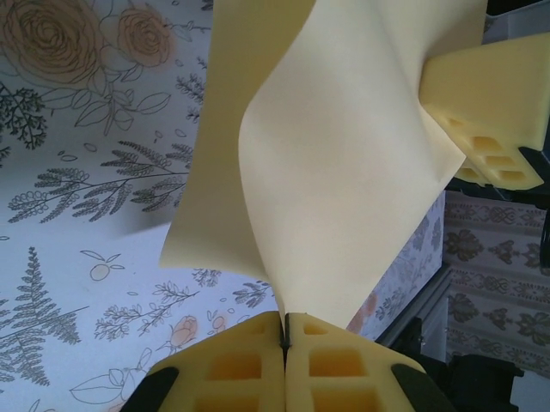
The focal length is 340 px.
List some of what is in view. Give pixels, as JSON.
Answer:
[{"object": "sheet", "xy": [344, 172]}]

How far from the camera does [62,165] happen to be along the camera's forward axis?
14.1cm

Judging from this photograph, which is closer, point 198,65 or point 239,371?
point 239,371

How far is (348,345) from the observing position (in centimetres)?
7.1

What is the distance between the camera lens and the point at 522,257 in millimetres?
598

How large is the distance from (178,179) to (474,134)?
0.14 meters

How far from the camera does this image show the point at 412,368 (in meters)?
0.06

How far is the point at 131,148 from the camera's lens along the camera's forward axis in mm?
163

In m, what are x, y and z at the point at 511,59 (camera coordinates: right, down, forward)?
(0.068, -0.043, 0.096)

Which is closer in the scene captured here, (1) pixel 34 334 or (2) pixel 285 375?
(2) pixel 285 375

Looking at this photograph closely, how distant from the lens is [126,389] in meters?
0.17

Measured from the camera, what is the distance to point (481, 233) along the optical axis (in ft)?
2.08

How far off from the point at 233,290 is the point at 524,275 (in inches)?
24.24

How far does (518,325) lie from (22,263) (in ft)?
2.55

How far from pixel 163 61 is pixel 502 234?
2.157ft

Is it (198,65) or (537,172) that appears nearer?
(537,172)

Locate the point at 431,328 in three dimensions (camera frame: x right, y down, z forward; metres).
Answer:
(0.287, 0.227, 0.620)

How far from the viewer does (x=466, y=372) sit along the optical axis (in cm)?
39.9
